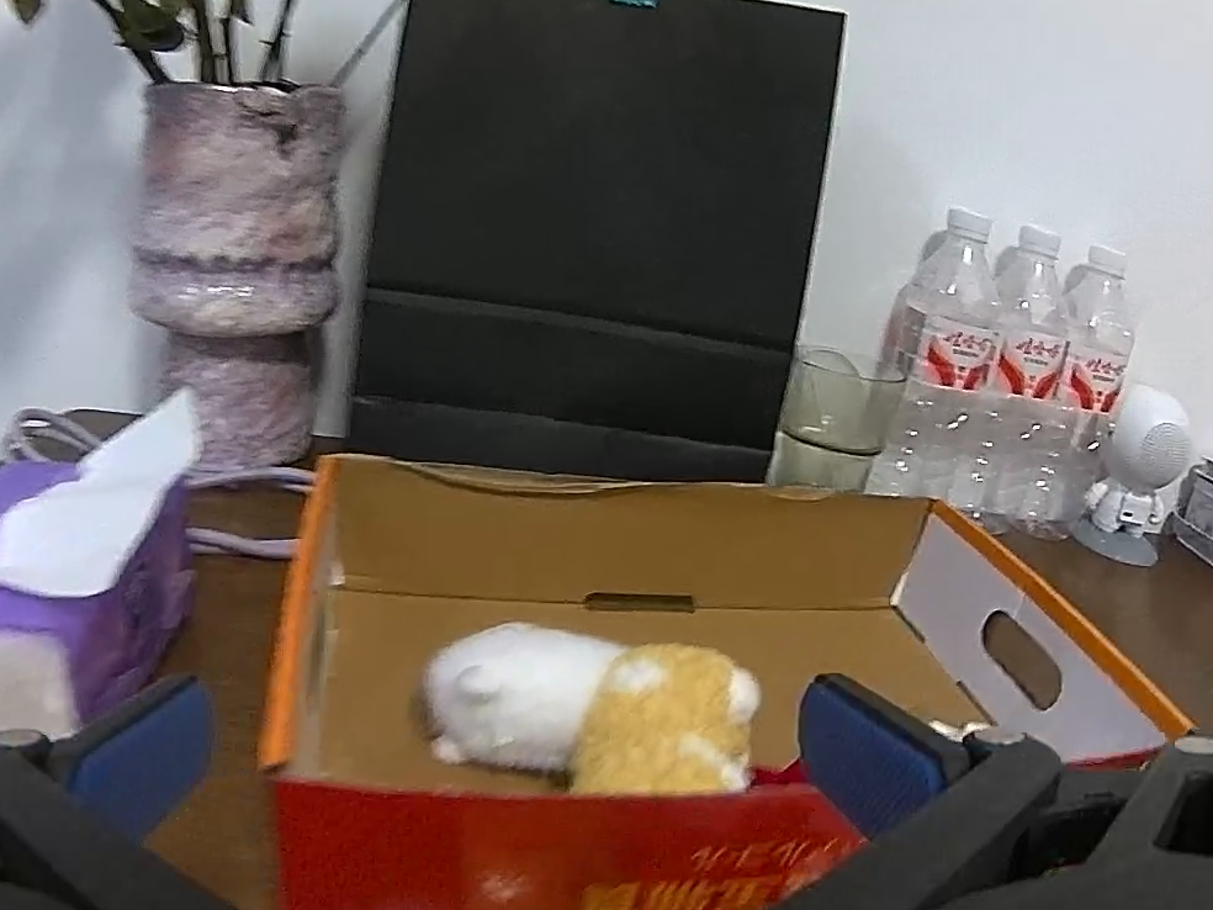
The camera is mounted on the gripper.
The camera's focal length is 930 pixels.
Input: Camera-wise, the vase @ column 237, row 220 or the plush hamster @ column 510, row 693, which is closer?
Output: The plush hamster
Input: The plush hamster @ column 510, row 693 — how wide is it in reality?
Output: 60 millimeters
